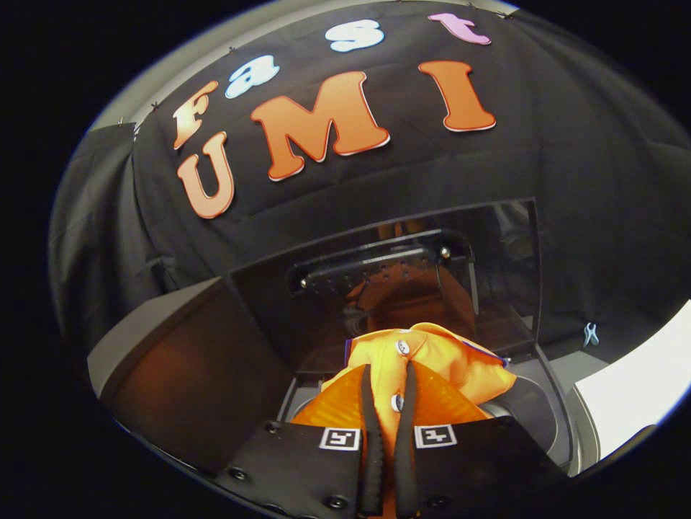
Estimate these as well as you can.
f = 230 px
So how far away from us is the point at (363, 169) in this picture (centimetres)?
60.7 centimetres from the camera.
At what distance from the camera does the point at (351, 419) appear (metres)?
Depth: 0.076 metres.
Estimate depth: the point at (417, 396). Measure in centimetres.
8.7 centimetres or so.
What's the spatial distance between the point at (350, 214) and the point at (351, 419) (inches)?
Just about 25.0 inches.
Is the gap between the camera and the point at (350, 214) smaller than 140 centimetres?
Yes.
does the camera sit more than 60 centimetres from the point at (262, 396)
No.
